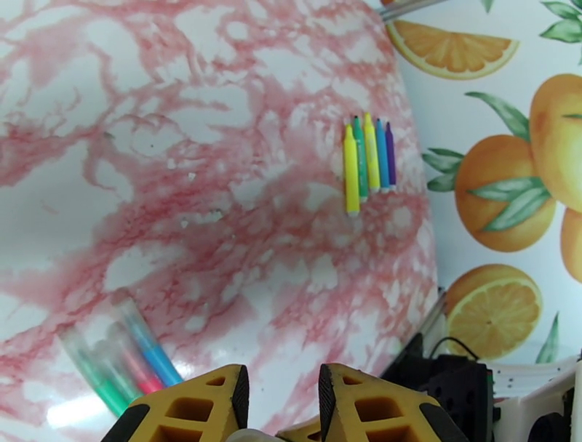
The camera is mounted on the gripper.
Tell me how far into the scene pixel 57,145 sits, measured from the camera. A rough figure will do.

It's roughly 15 cm from the lens.

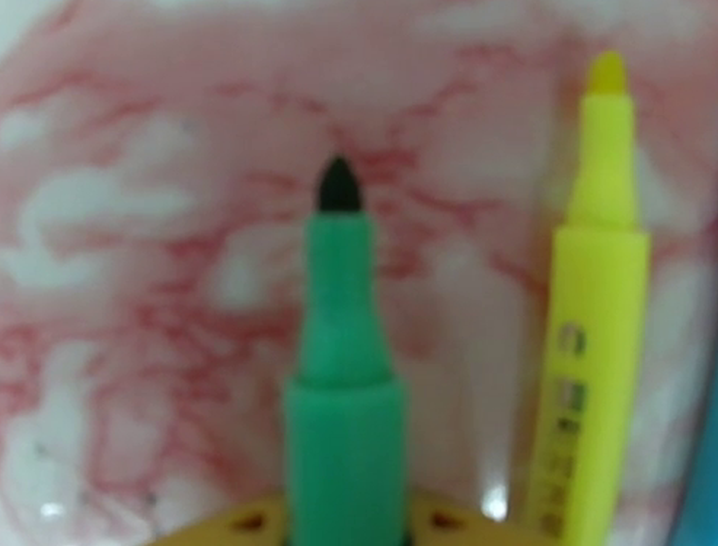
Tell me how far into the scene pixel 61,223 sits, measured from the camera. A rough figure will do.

It's roughly 9 cm from the lens.

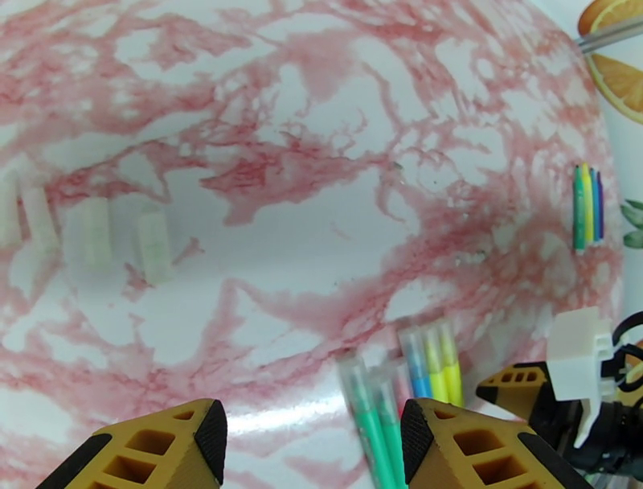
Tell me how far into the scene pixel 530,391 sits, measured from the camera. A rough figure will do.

It's roughly 20 cm from the lens.

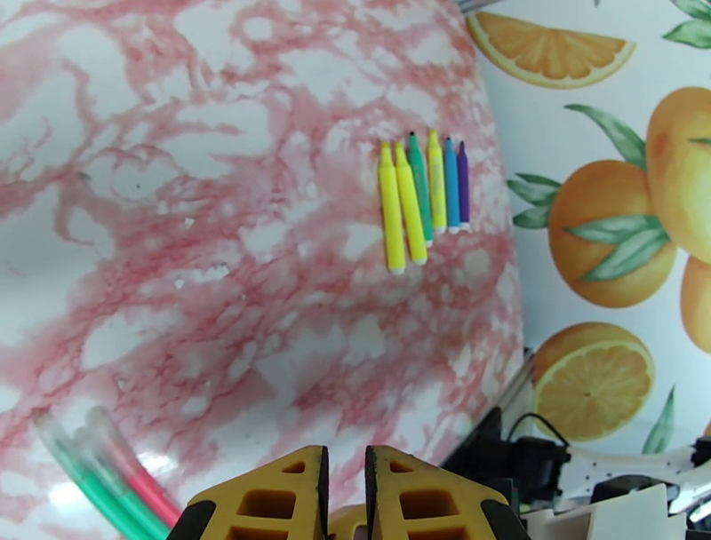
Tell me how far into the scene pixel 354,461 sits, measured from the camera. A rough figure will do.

It's roughly 31 cm from the lens.

